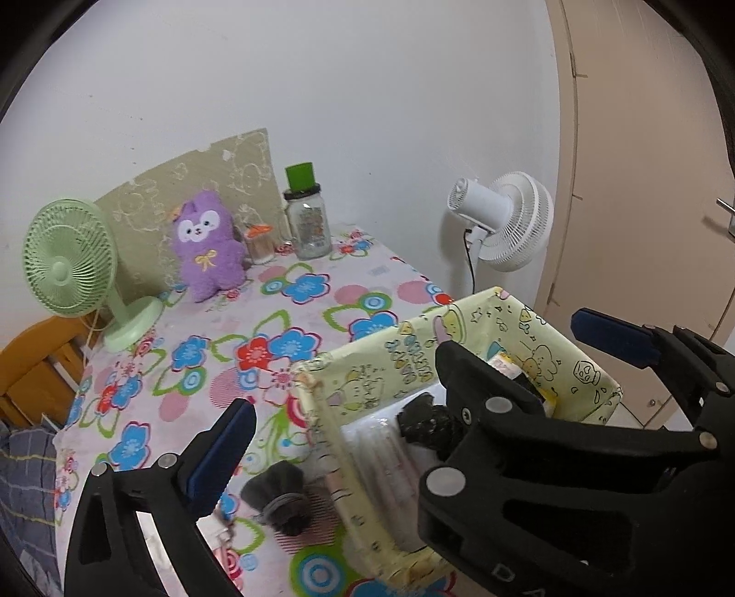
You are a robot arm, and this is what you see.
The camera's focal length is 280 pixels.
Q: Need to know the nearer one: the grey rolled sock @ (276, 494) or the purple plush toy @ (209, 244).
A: grey rolled sock
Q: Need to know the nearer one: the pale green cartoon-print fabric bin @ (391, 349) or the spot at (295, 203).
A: pale green cartoon-print fabric bin @ (391, 349)
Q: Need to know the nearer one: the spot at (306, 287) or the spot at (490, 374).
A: spot at (490, 374)
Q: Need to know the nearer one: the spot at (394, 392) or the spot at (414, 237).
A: spot at (394, 392)
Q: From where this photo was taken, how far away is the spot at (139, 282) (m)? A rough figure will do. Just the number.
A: 0.51
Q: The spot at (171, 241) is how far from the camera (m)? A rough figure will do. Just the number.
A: 0.51
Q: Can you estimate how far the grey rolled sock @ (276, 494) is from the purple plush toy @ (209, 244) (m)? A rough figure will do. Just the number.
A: 0.45
